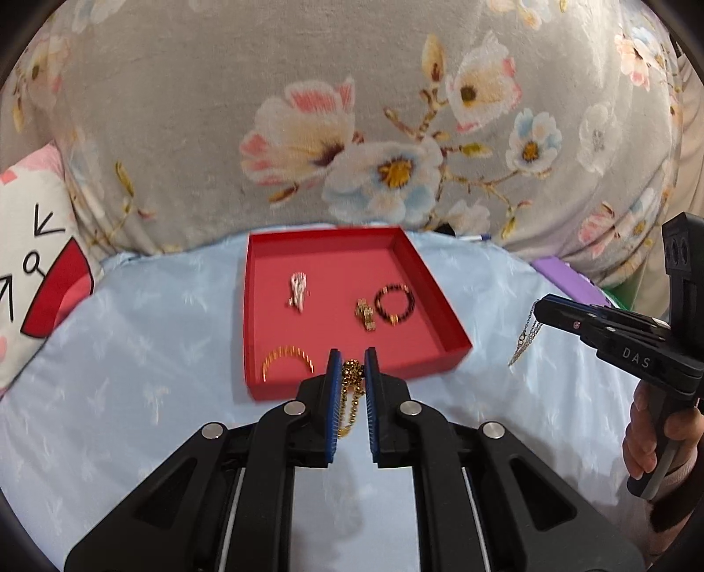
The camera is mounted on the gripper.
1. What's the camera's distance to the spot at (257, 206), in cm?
43.7 centimetres
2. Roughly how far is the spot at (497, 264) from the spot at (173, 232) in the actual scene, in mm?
628 millimetres
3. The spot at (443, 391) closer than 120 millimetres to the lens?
no
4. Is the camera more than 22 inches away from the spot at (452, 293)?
no
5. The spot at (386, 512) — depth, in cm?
16.9 centimetres
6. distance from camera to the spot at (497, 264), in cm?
48.8 centimetres
